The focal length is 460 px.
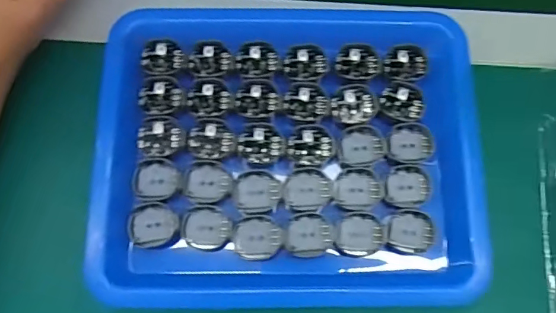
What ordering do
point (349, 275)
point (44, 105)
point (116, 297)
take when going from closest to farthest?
1. point (116, 297)
2. point (349, 275)
3. point (44, 105)

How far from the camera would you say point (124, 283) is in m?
0.246

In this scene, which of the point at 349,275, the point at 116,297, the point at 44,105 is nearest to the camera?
the point at 116,297

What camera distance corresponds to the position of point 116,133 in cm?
26.5

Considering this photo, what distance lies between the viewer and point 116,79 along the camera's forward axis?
272 mm

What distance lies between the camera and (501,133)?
1.010ft

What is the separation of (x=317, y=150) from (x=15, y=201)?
7.41 inches

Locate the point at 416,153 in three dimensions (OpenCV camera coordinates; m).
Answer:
(0.084, -0.002, 0.276)

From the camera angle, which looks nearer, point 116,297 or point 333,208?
point 116,297

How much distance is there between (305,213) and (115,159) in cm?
11.3

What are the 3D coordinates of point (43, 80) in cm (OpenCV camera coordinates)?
(-15.1, -4.9, 29.9)

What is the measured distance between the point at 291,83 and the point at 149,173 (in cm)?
10.2

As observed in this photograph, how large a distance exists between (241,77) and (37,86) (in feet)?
0.433

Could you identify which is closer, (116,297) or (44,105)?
(116,297)

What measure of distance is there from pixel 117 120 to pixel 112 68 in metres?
0.032

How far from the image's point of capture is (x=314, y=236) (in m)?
0.265

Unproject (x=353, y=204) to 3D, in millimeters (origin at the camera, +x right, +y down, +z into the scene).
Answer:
(44, 28, 268)

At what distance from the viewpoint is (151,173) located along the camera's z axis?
27.3cm

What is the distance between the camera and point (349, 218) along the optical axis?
0.266m

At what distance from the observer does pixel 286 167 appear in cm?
27.3

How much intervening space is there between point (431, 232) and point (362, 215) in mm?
40

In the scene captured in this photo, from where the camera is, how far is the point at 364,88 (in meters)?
0.283
